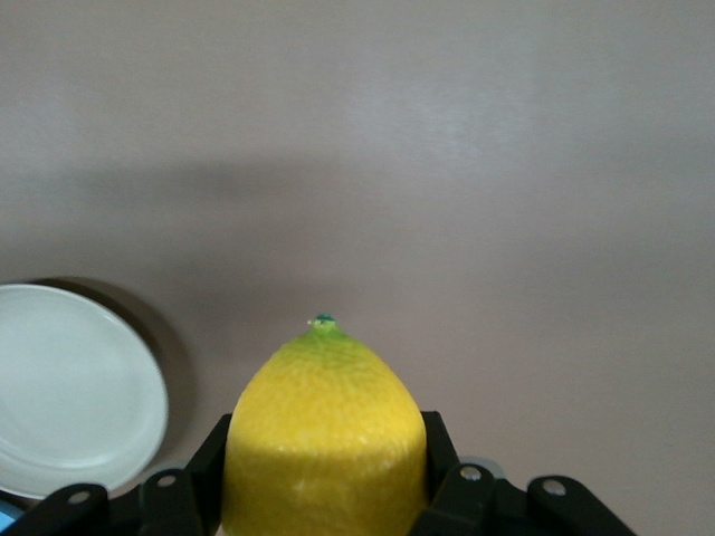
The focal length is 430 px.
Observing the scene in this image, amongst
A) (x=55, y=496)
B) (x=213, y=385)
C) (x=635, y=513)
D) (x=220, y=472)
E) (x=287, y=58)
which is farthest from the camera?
(x=635, y=513)

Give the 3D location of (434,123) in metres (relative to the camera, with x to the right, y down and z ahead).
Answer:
(0.055, -0.110, 0.324)

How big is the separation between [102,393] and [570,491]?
0.371 metres

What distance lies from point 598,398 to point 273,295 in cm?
30.3

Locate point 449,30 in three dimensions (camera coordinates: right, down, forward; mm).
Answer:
(64, -172, 309)

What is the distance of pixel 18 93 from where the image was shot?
30.9 centimetres

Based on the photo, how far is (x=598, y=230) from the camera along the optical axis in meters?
0.349

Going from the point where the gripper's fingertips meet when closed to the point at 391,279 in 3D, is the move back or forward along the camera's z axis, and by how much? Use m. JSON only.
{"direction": "forward", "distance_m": 0.190}

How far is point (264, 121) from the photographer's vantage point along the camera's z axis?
0.320 metres

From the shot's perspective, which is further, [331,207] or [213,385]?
[213,385]

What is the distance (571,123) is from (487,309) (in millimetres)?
159

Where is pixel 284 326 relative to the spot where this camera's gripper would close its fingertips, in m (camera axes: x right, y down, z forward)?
(-0.052, -0.012, 0.196)

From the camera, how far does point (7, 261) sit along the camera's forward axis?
33.8cm

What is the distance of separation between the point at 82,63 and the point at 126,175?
0.082 metres

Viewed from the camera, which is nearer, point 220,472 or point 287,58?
point 220,472

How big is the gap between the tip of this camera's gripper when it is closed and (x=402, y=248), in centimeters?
20.4

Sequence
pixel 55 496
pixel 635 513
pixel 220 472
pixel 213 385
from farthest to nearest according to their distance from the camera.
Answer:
pixel 635 513
pixel 213 385
pixel 220 472
pixel 55 496

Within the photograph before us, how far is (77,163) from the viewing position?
12.70 inches

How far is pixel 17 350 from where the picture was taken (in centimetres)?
34.4

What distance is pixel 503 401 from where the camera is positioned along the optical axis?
384 mm

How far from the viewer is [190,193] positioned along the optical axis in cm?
33.1

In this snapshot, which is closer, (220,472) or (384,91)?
(220,472)

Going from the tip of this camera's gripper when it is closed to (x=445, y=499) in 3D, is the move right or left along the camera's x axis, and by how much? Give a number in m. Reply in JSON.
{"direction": "right", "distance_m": 0.030}

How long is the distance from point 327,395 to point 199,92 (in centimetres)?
27.7

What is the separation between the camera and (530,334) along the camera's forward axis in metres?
0.370

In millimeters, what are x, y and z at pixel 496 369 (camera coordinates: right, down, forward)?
(119, 87, 376)

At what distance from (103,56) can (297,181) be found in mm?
162
